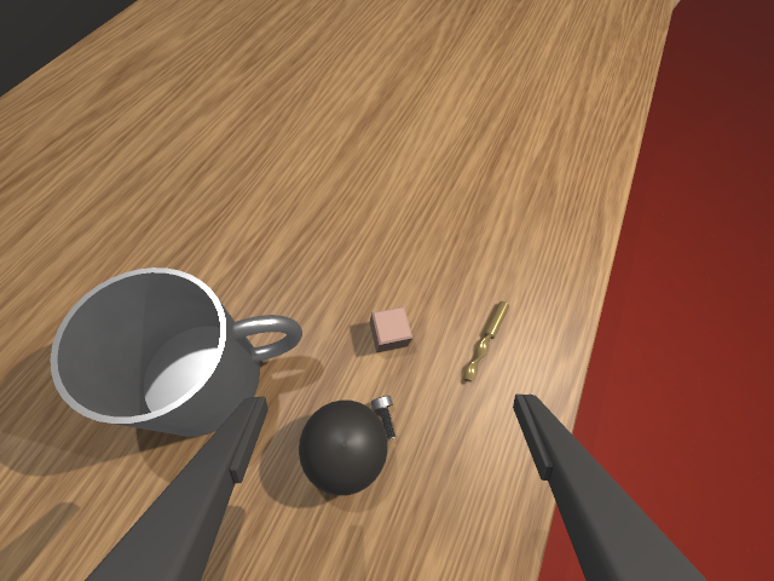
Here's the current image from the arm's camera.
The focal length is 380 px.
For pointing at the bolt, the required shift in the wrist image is down.
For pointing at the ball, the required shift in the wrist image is down.
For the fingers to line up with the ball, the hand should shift 2.6 cm left.
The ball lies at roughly 22.0 cm from the camera.
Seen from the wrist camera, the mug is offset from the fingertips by 16.6 cm left.
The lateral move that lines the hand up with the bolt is 0.2 cm left.
